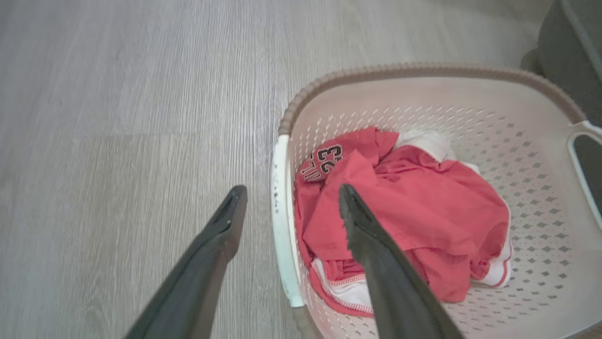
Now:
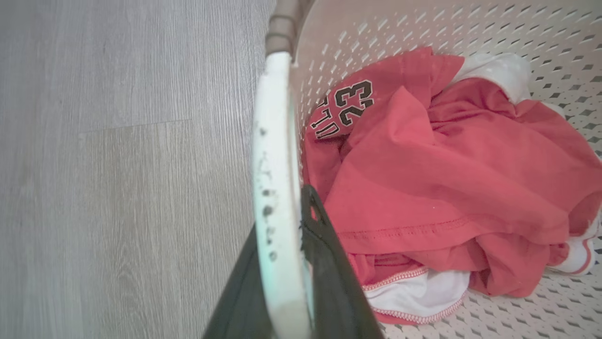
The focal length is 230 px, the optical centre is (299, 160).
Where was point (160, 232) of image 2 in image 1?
[144, 260]
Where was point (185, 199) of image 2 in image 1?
[179, 223]
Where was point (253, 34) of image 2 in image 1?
[275, 52]
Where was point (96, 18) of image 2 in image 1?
[115, 25]
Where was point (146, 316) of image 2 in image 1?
out of view
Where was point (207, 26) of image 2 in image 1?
[228, 41]
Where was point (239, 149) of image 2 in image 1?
[249, 170]
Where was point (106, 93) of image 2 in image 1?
[111, 99]
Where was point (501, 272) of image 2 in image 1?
moved
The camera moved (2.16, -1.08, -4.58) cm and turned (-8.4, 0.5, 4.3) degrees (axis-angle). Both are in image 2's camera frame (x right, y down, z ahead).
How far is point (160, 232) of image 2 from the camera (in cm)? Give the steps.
Same point in image 1: (144, 260)
Lens distortion: small
Corrected for the turn = (144, 260) rotated by (8.4, -0.5, -4.3) degrees = (156, 233)
Parallax in x = 156 - 160 = -4 px, too small to triangulate
Depth by eye ≈ 34.0 cm
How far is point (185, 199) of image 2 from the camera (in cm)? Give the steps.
Same point in image 1: (179, 223)
Lens distortion: small
Corrected for the turn = (179, 223) rotated by (8.4, -0.5, -4.3) degrees = (184, 197)
Parallax in y = 197 - 199 = -2 px, too small to triangulate
Depth by eye ≈ 35.0 cm
